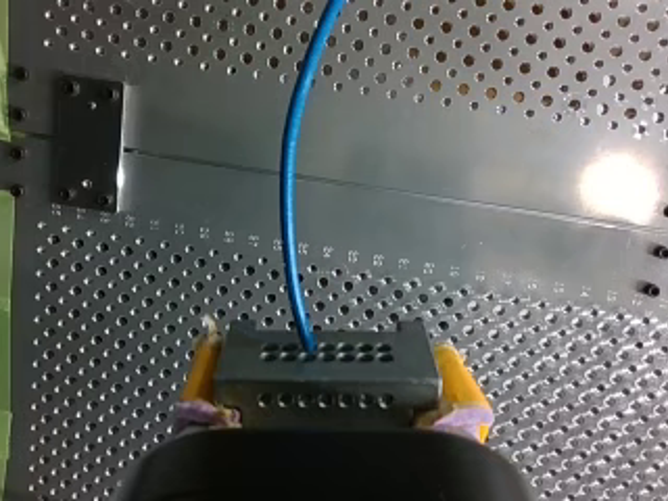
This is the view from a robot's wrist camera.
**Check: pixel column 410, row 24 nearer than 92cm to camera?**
Yep

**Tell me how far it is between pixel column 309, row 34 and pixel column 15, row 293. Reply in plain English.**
~31.6cm

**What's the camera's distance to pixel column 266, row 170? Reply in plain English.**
It's about 48.4cm away.

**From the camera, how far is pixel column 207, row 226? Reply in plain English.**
Close to 49.4cm.

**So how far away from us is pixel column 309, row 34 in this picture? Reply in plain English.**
About 45.9cm from the camera.

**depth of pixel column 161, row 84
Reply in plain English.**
Around 47.3cm.

